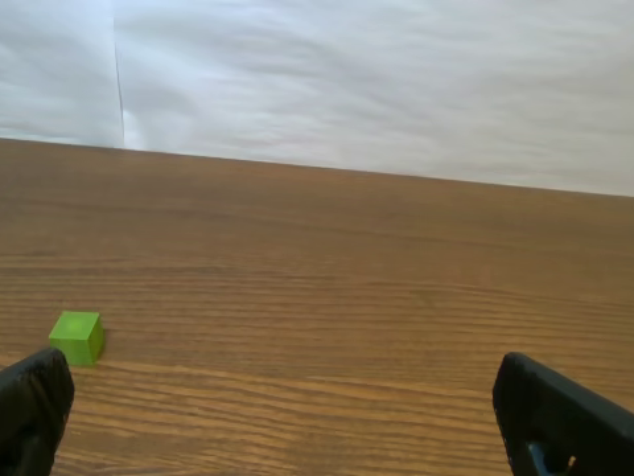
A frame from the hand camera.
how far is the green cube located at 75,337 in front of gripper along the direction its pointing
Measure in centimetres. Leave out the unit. 15.4
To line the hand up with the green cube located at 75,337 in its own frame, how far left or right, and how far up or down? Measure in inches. 5.7 to the left / 4.9 down
